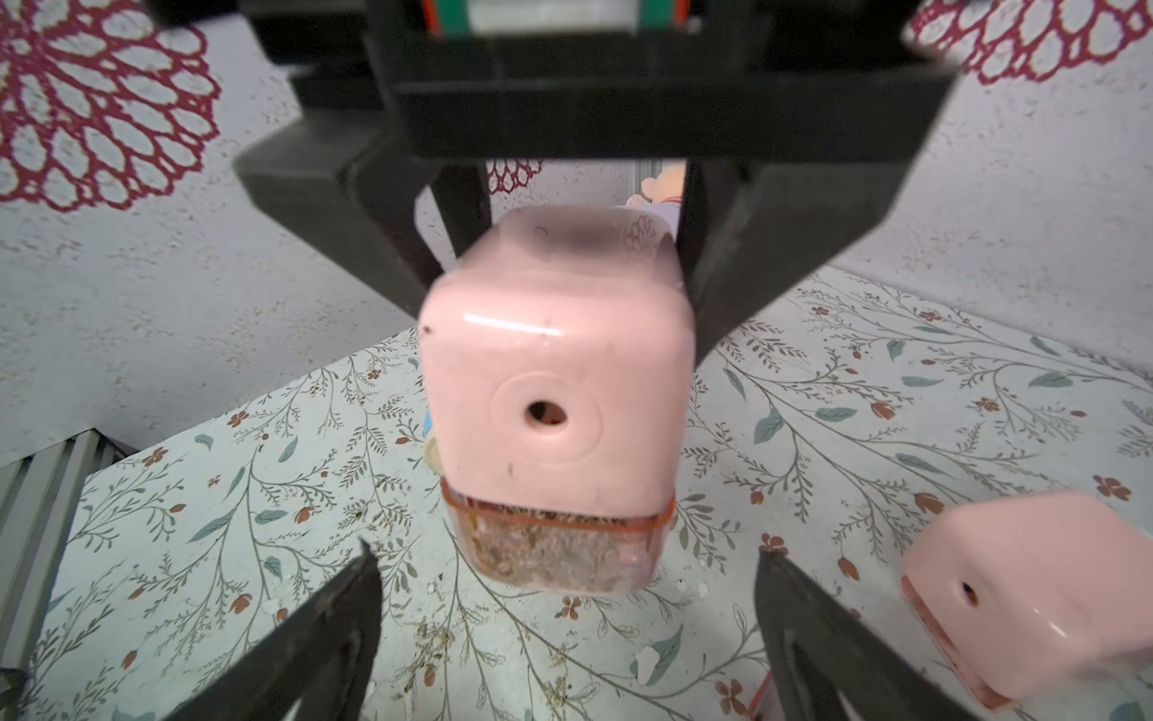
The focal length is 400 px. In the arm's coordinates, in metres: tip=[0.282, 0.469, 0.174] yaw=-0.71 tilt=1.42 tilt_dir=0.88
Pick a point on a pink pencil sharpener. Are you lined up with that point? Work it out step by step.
Pink pencil sharpener: pixel (558, 339)
Going straight down, the gripper lands at: (573, 584)
Gap right in the image ≈ 0.005 m (as if seen from straight overhead; perspective puts the point's pixel left of the landing spot)
Gap up in the image ≈ 0.010 m
Image right, in the arm's axes = (cos(yaw), sin(yaw)) = (cos(-0.71), sin(-0.71)) = (0.758, -0.652)
Image up, in the arm's axes = (-sin(yaw), cos(yaw)) = (0.652, 0.758)
Move = gap right × image right + gap up × image up = 0.005 × (0.758, -0.652) + 0.010 × (0.652, 0.758) = (0.010, 0.004) m
New position = tip + move = (0.282, 0.469) + (0.010, 0.004) = (0.292, 0.473) m
Length of the move = √(0.010² + 0.004²) = 0.011 m
Lined up (within 0.02 m)? 0.011 < 0.02, so yes
